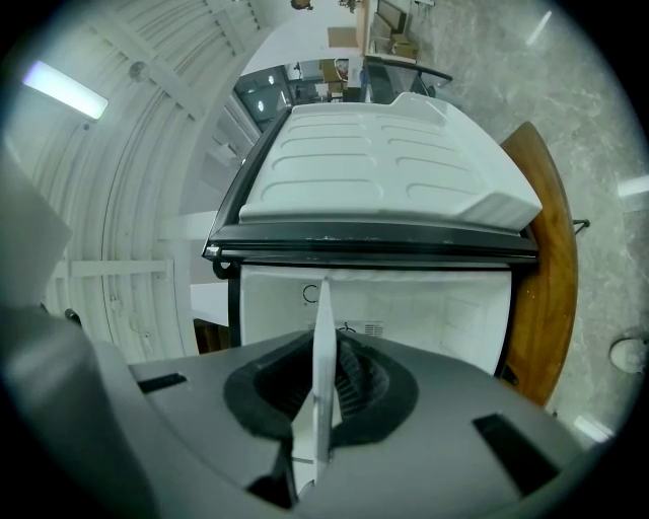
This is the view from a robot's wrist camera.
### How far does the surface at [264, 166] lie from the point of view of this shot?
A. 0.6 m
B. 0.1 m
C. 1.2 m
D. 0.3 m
D.

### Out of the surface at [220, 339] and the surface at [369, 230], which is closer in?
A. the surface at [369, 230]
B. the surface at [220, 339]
A.

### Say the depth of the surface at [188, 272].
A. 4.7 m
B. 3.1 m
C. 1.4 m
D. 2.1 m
C.

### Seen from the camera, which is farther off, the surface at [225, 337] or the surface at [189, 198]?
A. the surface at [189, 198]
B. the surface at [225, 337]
B.

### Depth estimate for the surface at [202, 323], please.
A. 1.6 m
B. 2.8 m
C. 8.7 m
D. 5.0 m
A.

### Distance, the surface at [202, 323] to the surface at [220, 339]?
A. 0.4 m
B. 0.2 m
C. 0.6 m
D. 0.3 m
A.

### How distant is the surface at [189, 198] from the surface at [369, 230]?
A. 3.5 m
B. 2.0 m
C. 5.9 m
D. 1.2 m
B.

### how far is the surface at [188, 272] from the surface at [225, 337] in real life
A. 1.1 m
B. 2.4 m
A.

